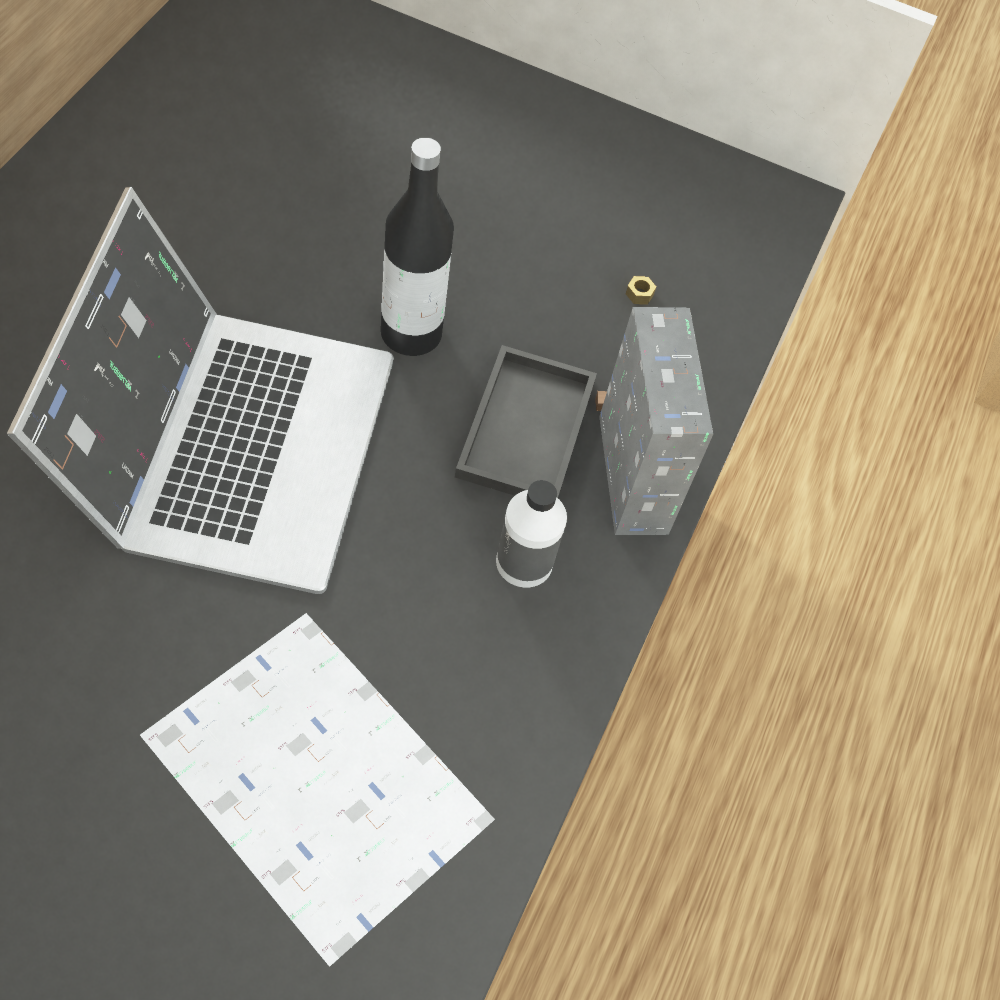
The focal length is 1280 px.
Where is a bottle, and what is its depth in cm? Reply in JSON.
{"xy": [417, 259], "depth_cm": 141.4}
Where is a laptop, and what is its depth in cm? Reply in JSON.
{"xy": [198, 419], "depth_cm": 146.4}
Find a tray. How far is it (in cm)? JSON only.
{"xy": [525, 423], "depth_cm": 152.4}
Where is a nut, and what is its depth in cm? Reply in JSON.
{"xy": [643, 285], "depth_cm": 165.2}
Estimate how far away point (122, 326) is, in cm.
137.1
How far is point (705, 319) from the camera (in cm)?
164.3
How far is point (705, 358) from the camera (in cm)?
161.0
